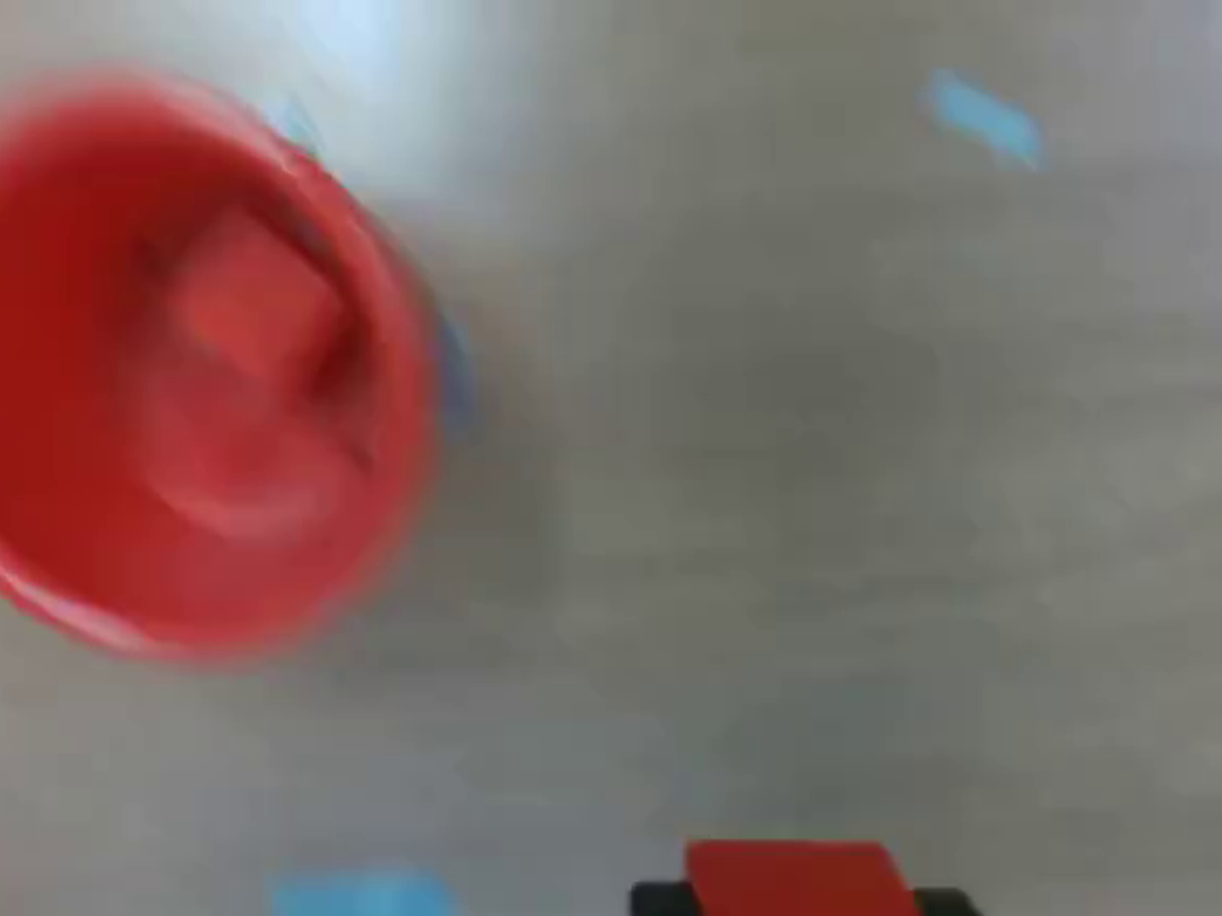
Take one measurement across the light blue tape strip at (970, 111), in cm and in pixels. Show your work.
Physical size ≈ 2.7 cm
Opposite edges: (927, 88), (1040, 149)
Size in the image = √((1040 - 927)² + (149 - 88)²) = 128 px
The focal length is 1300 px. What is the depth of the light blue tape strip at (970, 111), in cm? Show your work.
Distance = focal length · physical size / size in the image = 1300 · 2.7 / 128 = 27.4 cm
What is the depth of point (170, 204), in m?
0.27
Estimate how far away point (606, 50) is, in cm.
27.9
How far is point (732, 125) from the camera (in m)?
0.28
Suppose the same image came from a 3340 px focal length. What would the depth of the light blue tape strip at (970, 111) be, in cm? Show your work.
Distance = focal length · physical size / size in the image = 3340 · 2.7 / 128 = 70.5 cm
